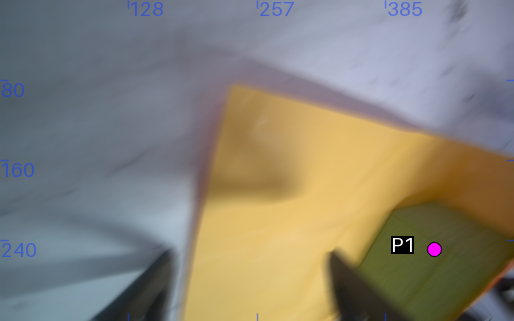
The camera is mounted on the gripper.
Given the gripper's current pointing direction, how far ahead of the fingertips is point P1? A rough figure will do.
Roughly 50 millimeters.
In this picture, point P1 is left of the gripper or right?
Right.
